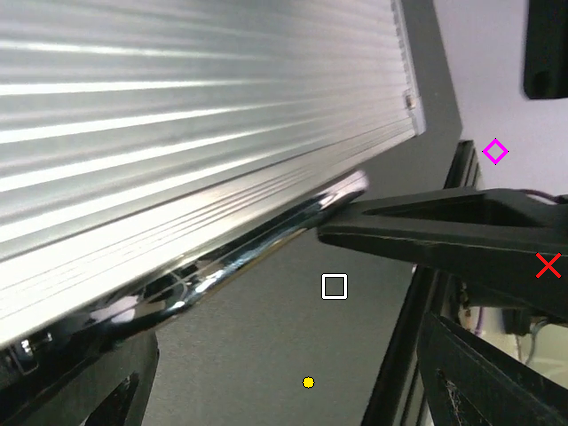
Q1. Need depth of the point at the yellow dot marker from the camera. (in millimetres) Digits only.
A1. 173

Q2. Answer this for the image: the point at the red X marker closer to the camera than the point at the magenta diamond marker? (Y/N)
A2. Y

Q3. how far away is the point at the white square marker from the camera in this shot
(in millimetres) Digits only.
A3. 200

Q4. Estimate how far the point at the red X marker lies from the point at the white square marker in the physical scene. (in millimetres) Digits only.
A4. 131

